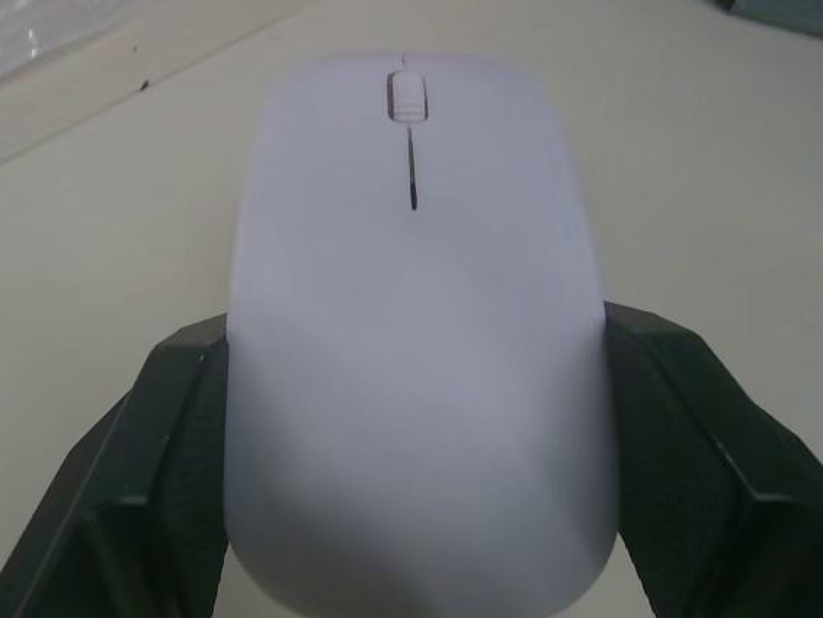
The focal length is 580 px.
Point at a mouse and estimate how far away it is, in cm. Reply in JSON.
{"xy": [420, 436], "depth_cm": 7.5}
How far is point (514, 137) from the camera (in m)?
0.105
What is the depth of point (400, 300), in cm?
8.4
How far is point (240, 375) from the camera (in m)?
0.081
